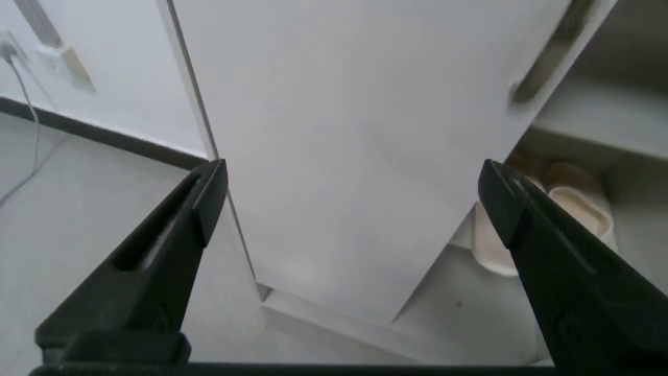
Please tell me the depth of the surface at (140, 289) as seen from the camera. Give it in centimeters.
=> roughly 7.1cm
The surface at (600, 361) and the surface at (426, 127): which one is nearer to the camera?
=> the surface at (600, 361)
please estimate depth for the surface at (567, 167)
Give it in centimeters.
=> roughly 55.3cm
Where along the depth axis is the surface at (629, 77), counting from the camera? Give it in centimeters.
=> roughly 36.9cm
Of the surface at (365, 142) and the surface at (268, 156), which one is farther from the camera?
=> the surface at (268, 156)
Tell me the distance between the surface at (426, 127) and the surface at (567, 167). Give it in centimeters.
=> roughly 43.0cm
